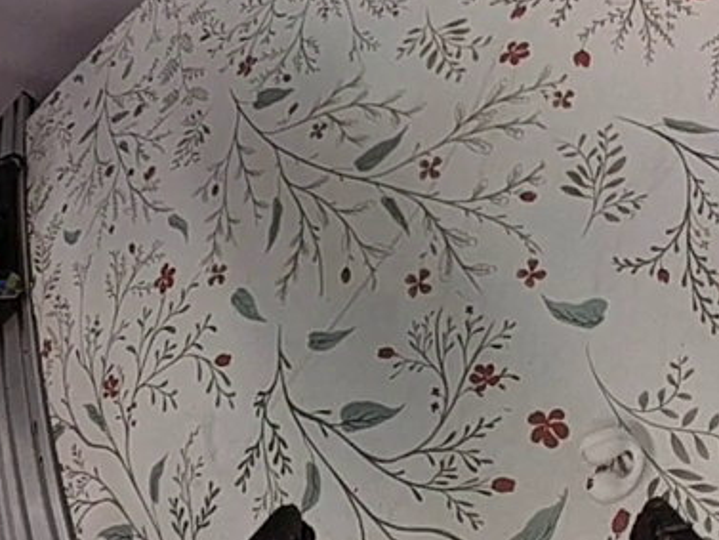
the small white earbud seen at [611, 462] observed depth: 23 cm
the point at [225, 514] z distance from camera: 31 cm
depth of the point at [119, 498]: 35 cm
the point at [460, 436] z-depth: 26 cm
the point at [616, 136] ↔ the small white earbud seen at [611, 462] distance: 15 cm
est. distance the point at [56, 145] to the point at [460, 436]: 48 cm
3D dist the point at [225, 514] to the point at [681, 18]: 34 cm
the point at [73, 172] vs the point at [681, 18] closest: the point at [681, 18]
